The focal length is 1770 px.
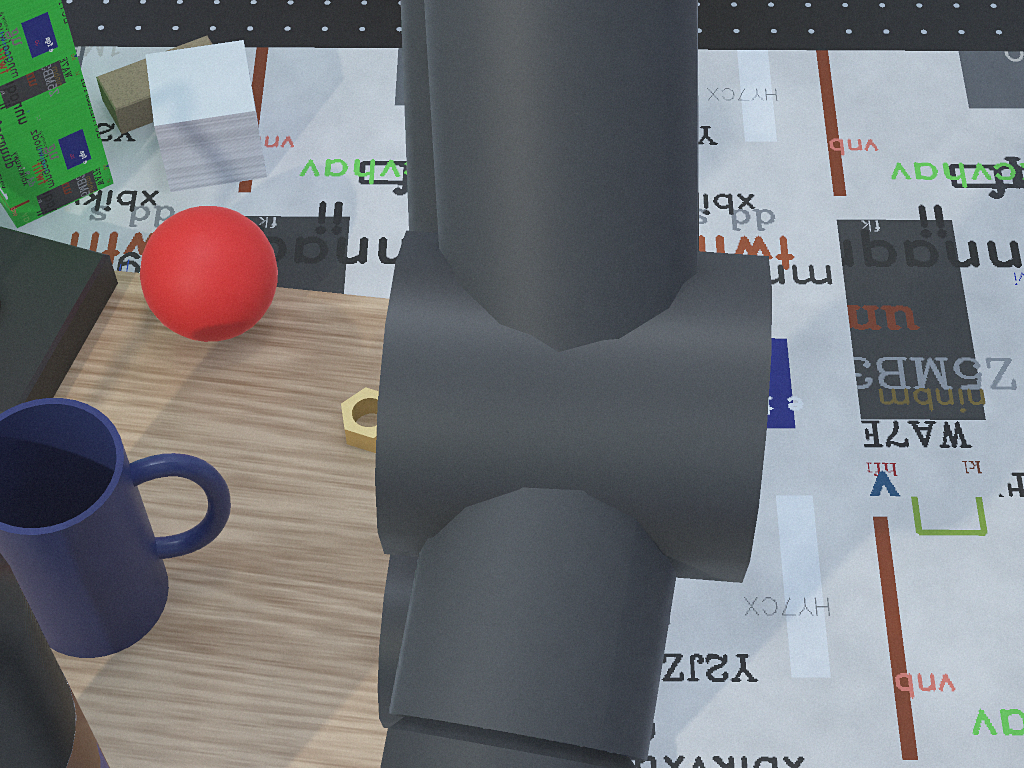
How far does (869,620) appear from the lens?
79.7 cm

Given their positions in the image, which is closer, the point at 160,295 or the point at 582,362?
the point at 582,362

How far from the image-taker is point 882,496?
83.3 centimetres

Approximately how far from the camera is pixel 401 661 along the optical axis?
356mm

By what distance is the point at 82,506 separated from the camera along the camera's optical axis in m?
0.80

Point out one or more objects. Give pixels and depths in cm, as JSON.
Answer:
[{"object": "mug", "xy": [102, 550], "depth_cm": 72.3}, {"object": "ball", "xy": [208, 273], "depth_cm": 83.4}]

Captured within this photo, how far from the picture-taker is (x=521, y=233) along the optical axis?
334mm

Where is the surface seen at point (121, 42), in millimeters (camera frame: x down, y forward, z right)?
(-426, 2204, -488)

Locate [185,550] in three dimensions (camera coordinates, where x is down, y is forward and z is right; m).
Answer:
(0.074, 0.786, -0.145)

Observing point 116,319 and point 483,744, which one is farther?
point 116,319

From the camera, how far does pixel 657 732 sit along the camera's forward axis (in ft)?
2.52

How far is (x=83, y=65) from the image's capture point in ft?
3.26

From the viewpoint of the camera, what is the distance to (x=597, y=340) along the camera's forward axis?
1.116ft

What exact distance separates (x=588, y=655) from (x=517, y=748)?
22 mm

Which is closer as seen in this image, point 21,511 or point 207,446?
point 21,511

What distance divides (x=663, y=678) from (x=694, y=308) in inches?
18.14

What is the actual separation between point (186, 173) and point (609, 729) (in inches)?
25.47

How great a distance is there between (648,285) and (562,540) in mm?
52
